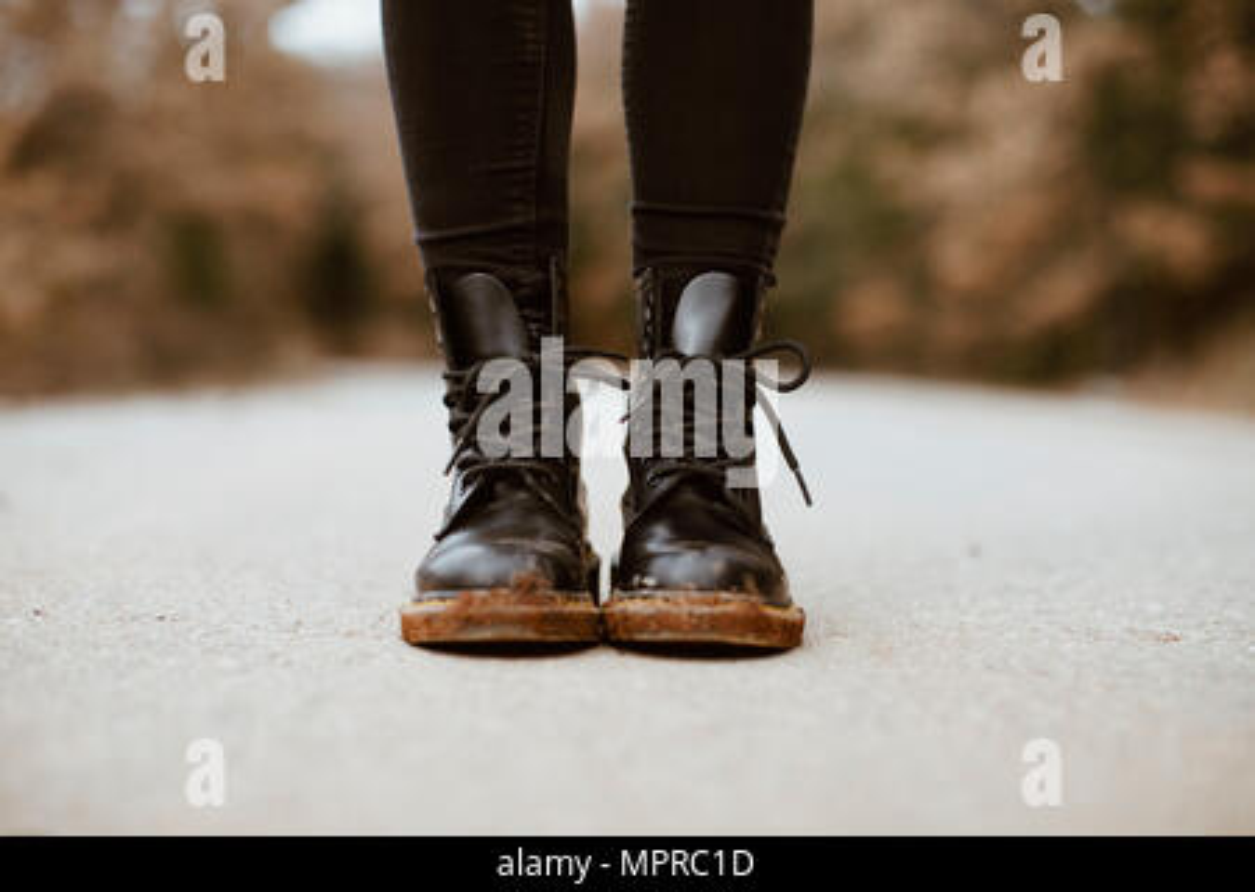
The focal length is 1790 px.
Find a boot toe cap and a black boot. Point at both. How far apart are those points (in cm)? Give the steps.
Boot toe cap: at (497, 567), depth ≈ 94.8 cm
Black boot: at (690, 491), depth ≈ 100.1 cm
Gap across the image ≈ 11.1 cm
Depth gap = 100.1 - 94.8 = 5.3 cm
Straight-line distance = √(gap across the image² + depth gap²) = √(11.1² + 5.3²) = 12.3 cm
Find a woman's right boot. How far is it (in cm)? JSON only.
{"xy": [500, 494], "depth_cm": 100.5}
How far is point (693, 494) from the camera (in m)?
0.999
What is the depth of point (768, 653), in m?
0.961
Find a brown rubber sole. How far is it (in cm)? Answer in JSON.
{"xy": [701, 620], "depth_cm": 94.1}
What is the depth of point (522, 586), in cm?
94.4
